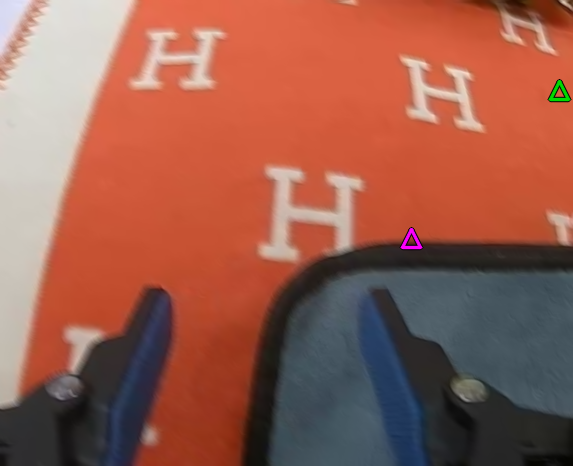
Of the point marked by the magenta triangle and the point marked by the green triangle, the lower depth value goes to the point marked by the magenta triangle.
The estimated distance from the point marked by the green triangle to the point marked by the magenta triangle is 0.163 m.
